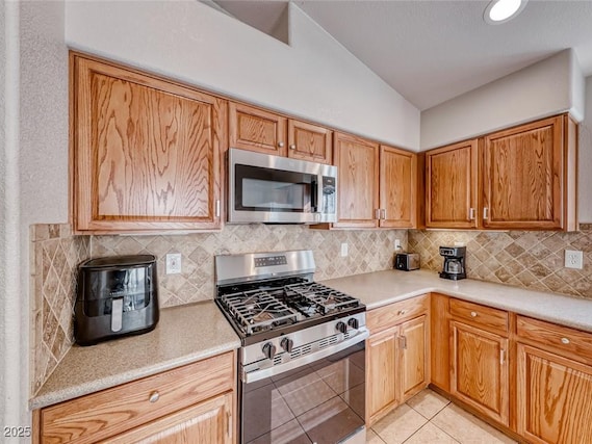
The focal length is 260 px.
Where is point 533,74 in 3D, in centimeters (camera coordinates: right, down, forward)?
(161, -100, 168)

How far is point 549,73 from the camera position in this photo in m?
1.60

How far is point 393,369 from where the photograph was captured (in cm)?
176

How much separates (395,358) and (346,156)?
59.1 inches

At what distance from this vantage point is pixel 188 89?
1.35 m

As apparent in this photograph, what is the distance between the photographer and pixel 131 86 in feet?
3.99

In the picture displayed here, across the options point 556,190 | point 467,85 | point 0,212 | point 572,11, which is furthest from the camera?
point 467,85

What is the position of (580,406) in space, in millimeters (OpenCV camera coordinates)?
(1513, 979, 1304)

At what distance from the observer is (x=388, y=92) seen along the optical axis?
7.16 feet

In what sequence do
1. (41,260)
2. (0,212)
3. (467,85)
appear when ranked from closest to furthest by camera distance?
1. (0,212)
2. (41,260)
3. (467,85)

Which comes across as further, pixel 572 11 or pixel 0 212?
pixel 572 11

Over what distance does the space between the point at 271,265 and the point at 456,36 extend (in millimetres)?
1957

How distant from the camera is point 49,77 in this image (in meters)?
0.95

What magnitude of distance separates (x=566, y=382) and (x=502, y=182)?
4.21 ft

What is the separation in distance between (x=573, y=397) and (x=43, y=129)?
2.71 meters

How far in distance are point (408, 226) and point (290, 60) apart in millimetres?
1689

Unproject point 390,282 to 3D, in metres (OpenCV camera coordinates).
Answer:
(0.80, 0.50, 2.11)

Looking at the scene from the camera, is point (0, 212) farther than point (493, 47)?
No

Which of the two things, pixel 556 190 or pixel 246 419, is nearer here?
pixel 246 419

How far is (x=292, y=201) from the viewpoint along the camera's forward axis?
1.65 metres

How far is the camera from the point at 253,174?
1.49 metres

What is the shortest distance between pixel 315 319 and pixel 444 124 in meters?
2.04

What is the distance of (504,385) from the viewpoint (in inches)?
62.9
